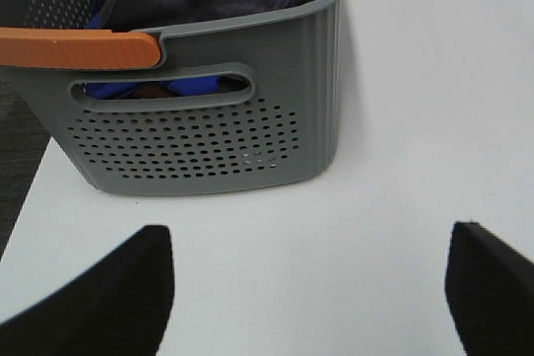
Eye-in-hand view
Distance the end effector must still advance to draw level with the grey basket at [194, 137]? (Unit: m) 0.245 m
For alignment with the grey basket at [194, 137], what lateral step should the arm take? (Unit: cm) 8.4 cm to the left
